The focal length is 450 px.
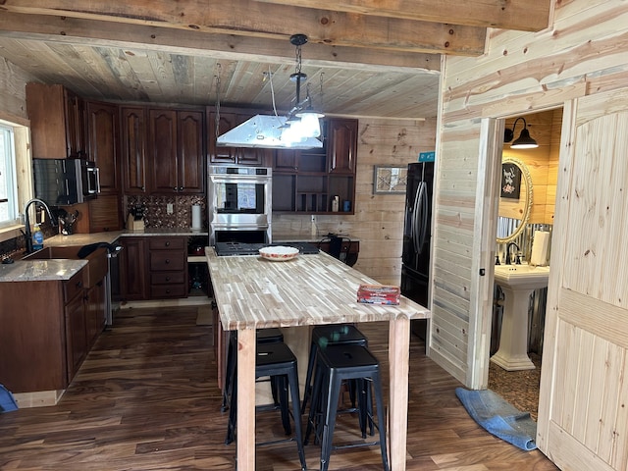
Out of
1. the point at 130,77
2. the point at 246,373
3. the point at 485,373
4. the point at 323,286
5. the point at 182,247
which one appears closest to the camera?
the point at 246,373

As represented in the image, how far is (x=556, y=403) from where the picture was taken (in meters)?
2.36

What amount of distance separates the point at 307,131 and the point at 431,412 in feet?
6.41

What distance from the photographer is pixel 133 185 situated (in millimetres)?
5059

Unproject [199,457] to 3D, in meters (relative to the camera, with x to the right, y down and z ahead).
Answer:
(-0.60, 1.17, 2.36)

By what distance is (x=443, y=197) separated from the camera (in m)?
3.55

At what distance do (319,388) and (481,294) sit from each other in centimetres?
136

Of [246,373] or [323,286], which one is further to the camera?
[323,286]

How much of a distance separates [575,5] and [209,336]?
3.65 meters

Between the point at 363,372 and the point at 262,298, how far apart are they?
618mm

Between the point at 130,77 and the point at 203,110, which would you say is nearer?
the point at 130,77

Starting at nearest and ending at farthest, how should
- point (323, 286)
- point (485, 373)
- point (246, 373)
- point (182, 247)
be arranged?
point (246, 373)
point (323, 286)
point (485, 373)
point (182, 247)

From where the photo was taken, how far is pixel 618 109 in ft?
6.56

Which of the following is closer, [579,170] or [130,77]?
[579,170]

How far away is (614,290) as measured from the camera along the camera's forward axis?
2002mm

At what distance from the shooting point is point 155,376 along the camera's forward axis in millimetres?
3324

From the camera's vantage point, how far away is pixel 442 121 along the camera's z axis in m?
3.52

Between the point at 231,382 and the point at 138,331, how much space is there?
6.61 ft

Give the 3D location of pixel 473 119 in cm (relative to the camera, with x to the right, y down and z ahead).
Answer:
(111, -81, 312)

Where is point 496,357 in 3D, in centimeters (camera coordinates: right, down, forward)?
(150, 101, 371)

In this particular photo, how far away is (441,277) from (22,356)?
2.96 m

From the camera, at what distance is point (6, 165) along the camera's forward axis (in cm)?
367

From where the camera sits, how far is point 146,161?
198 inches
